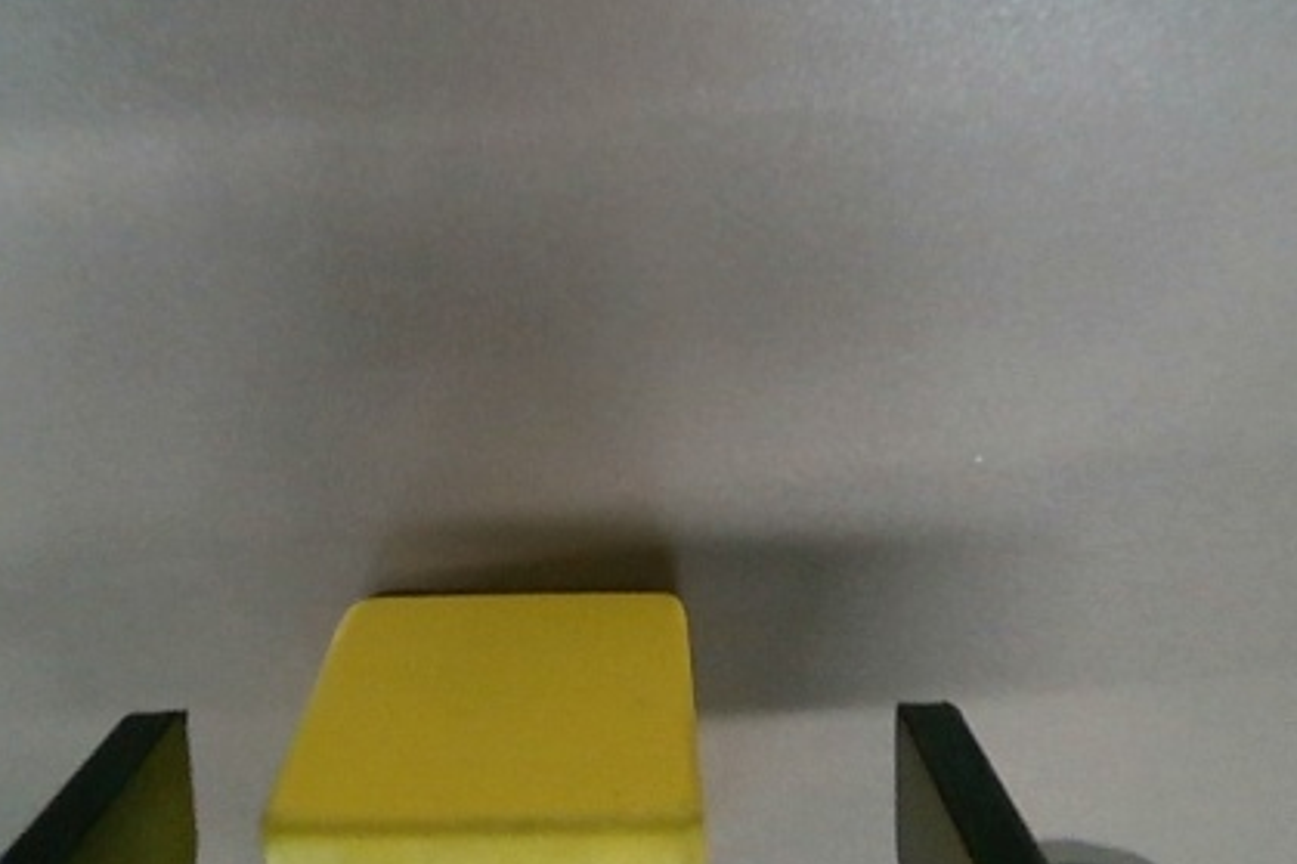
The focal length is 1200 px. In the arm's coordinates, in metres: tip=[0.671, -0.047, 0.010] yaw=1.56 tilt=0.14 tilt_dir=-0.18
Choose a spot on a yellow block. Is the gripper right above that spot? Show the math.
Yellow block: pixel (493, 816)
Going straight down, the gripper lands at: (544, 729)
Gap right in the image ~ -0.003 m
Gap up in the image ~ 0.010 m (as if seen from straight overhead; perspective puts the point's pixel below the landing spot)
Image right, in the arm's axes = (cos(yaw), sin(yaw)) = (cos(1.56), sin(1.56)) = (0.011, 1.000)
Image up, in the arm's axes = (-sin(yaw), cos(yaw)) = (-1.000, 0.011)
Move = gap right * image right + gap up * image up = -0.003 * (0.011, 1.000) + 0.010 * (-1.000, 0.011) = (-0.010, -0.003) m
Target = tip + move = (0.671, -0.047) + (-0.010, -0.003) = (0.661, -0.050) m
Distance to move = sqrt((-0.010)**2 + (-0.003)**2) = 0.010 m
Lined up (within 0.02 m)? 0.010 < 0.02, so yes
